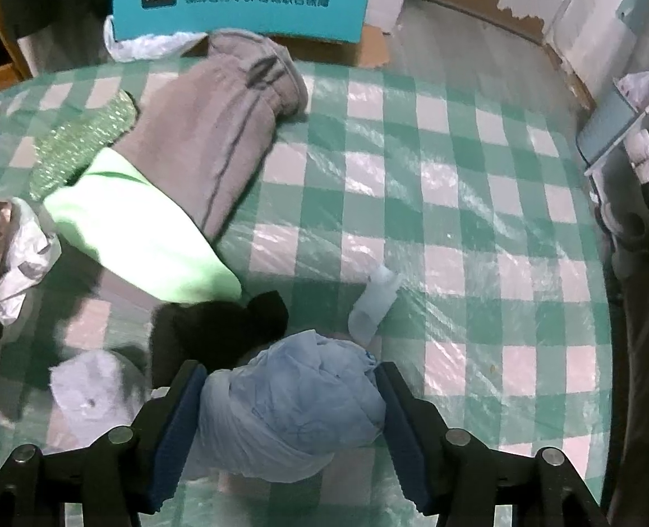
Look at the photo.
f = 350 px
Input: Looking at this photo, is the grey garment located at (214, 128) or the spot at pixel (489, 58) farther from where the picture was taken?
Output: spot at pixel (489, 58)
Input: For this image, determine the depth of the black sock located at (220, 329). Use meters.
Output: 0.171
Input: What's the range from the camera to the spot at pixel (54, 81) (meters)?
Output: 0.237
Input: Is the spot at pixel (150, 289) set back farther from the camera than the spot at pixel (175, 54)? Answer yes or no.
Output: no
Input: Give an estimate of the distance between the grey garment located at (214, 128) and the light green cloth located at (136, 234). Use meters.
Output: 0.085
Input: How far does the camera sit from the light green cloth located at (136, 234) (meters)?
Output: 0.174
Input: what is distance of the spot at pixel (238, 346) to the camera
Use meters.
Output: 0.172
